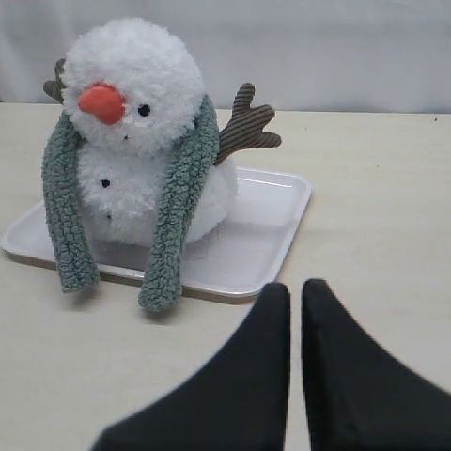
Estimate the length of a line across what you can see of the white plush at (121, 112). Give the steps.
Real size ≈ 16.6 cm
Endpoints: (83, 222), (153, 24)
Size in pixels = √((153 - 83)² + (222 - 24)²) = 210 px
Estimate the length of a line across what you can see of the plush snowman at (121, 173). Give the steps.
Real size ≈ 18.8 cm
Endpoints: (58, 269), (195, 63)
Size in pixels = √((195 - 58)² + (269 - 63)²) = 247 px
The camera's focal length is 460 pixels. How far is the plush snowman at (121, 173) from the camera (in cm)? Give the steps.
Distance = focal length × real size / size in pixels = 460 × 18.8 / 247 = 35.0 cm
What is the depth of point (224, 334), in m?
0.347
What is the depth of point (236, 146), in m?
0.388
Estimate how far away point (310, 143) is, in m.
0.608
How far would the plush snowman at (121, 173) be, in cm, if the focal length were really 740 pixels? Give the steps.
Distance = focal length × real size / size in pixels = 740 × 18.8 / 247 = 56.3 cm
